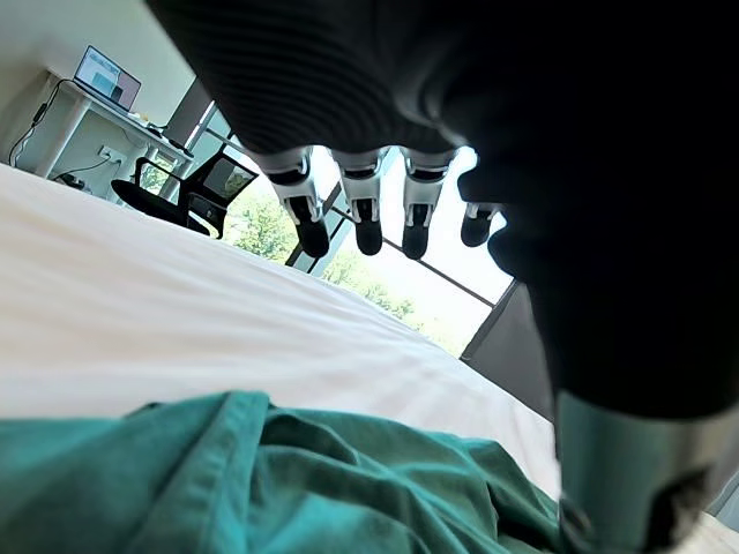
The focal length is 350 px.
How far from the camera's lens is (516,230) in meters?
0.06

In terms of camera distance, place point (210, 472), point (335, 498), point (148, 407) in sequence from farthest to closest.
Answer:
point (148, 407) > point (335, 498) > point (210, 472)

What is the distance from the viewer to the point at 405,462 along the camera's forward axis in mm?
227

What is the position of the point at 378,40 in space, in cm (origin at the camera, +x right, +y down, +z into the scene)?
(0.0, -4.5, 6.4)

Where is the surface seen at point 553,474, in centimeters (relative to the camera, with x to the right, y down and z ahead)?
(24.1, 25.9, 48.3)

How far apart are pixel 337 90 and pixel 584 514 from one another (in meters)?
0.11

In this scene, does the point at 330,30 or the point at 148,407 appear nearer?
the point at 330,30

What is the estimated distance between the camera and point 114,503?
0.11m

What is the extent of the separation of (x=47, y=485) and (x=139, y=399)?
0.11 metres

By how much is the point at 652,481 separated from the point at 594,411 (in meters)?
0.02

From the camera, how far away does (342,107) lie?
91 millimetres

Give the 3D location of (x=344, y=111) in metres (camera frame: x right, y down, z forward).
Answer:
(-0.009, -0.046, 0.091)

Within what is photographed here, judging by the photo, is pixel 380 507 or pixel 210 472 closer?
pixel 210 472

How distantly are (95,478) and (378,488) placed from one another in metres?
0.11

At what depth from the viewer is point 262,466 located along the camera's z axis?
15.0 centimetres

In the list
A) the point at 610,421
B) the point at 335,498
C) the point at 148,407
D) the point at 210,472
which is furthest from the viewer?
the point at 148,407

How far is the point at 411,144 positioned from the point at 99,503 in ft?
0.47

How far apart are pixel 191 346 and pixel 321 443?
0.16 metres

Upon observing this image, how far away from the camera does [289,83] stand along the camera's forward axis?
0.08m

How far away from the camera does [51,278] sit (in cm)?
25.0

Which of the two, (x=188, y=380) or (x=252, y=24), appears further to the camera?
(x=188, y=380)

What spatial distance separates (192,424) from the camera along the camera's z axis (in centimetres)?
14.2

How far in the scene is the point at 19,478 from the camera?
3.99 inches
